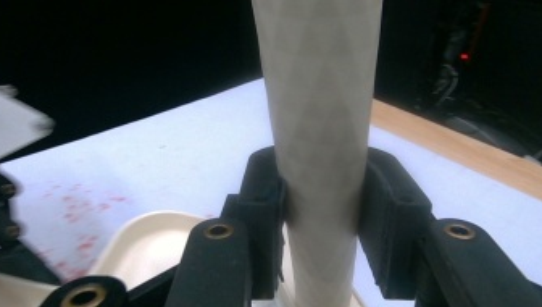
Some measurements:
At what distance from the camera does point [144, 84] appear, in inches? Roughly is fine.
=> I'd estimate 39 inches.
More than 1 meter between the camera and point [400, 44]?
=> yes
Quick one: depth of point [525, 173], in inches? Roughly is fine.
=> Approximately 14 inches.
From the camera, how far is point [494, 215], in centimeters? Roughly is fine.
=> Roughly 28 centimeters from the viewpoint.
